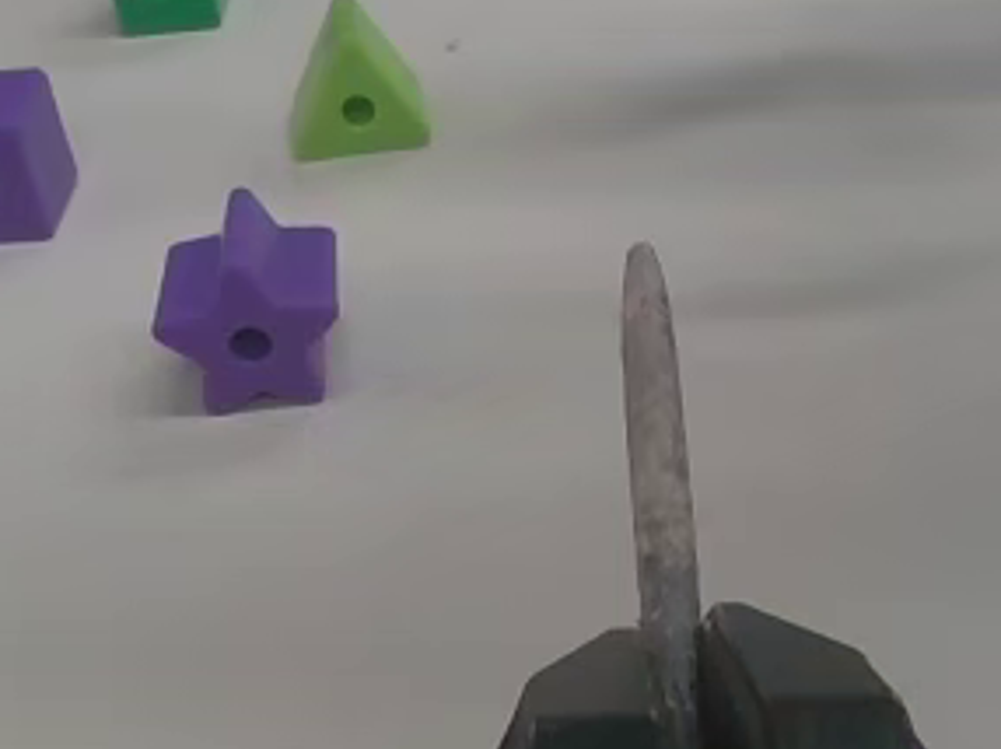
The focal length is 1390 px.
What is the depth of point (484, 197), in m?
0.31
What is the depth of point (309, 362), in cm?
25.5
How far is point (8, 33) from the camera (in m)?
0.40
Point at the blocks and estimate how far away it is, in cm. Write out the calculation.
Location: (246, 302)
Edges: (246, 190), (246, 407)
Size in pixels = 407 - 190 = 217 px
Actual size ≈ 4.0 cm
Depth = focal length × actual size / size in pixels = 1390 × 4.0 / 217 = 25.6 cm
